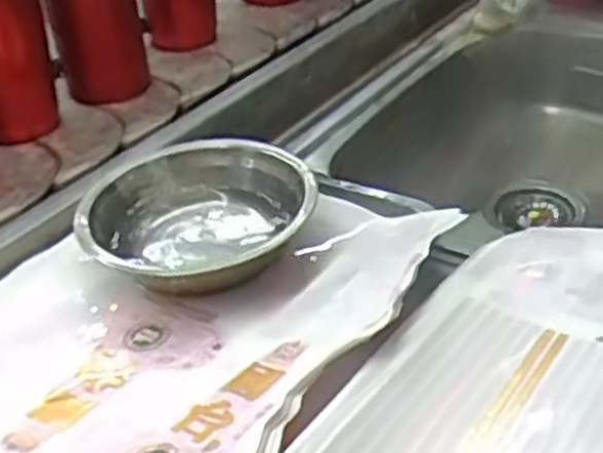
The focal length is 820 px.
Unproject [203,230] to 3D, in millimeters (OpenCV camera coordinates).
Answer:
(-72, 3, 609)

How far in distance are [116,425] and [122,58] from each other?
0.462m

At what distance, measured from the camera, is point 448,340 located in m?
0.502

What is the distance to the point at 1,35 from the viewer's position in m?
0.725

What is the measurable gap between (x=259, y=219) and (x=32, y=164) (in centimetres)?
23.8

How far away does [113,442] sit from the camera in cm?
45.4

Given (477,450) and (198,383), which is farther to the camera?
(198,383)

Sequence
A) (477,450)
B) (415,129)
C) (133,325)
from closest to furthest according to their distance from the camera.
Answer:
(477,450) < (133,325) < (415,129)

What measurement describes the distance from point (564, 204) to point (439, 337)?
340mm

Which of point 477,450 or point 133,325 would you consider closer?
point 477,450

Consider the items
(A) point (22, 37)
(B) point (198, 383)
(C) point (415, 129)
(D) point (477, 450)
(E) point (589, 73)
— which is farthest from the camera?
(E) point (589, 73)

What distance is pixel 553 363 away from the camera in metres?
0.471

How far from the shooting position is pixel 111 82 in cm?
83.6

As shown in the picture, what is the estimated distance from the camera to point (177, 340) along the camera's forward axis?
1.741 feet

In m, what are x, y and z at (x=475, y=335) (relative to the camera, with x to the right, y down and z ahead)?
(0.108, 0.068, 0.507)

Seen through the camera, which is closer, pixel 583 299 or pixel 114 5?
pixel 583 299

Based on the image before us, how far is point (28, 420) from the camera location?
481mm

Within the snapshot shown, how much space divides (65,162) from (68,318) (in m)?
0.213

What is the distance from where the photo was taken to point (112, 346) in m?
0.532

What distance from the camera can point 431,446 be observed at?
0.441 m

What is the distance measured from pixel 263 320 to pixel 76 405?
125 mm

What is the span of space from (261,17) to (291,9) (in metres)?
0.049

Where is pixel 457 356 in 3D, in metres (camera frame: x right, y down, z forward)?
(0.094, 0.078, 0.492)
